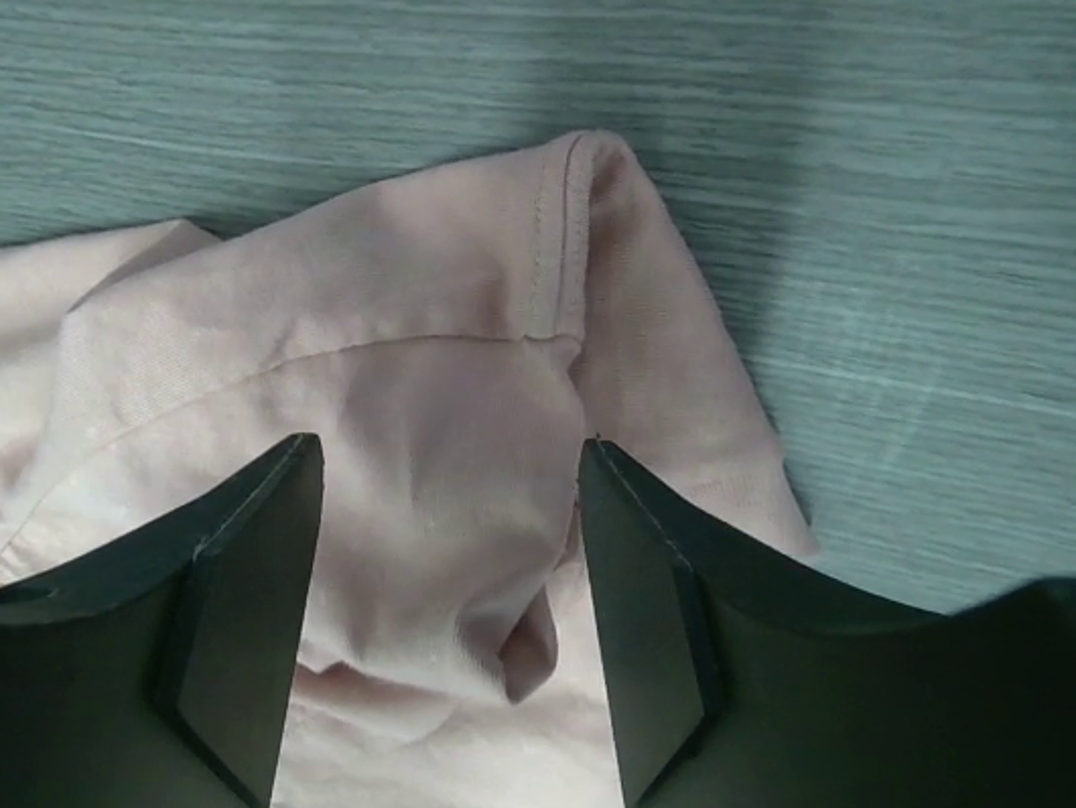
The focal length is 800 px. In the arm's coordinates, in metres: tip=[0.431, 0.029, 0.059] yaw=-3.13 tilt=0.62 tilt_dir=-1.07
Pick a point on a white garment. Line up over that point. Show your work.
White garment: pixel (19, 405)
Spot straight below the gripper: (472, 422)
Offset right in the image: about -0.139 m
Offset up in the image: about -0.021 m (as if seen from straight overhead; perspective puts the point's pixel above the landing spot)
Image right, in the arm's axes = (cos(yaw), sin(yaw)) = (cos(-3.13), sin(-3.13)) = (-1.000, -0.012)
Image up, in the arm's axes = (-sin(yaw), cos(yaw)) = (0.012, -1.000)
Move = offset right * image right + offset up * image up = -0.139 * (-1.000, -0.012) + (-0.021) * (0.012, -1.000) = (0.139, 0.023) m
Target = tip + move = (0.431, 0.029) + (0.139, 0.023) = (0.570, 0.052) m
Length of the move = sqrt(0.139^2 + 0.023^2) = 0.141 m
Lined up before the move (within 0.02 m)? 0.141 >= 0.02, so no
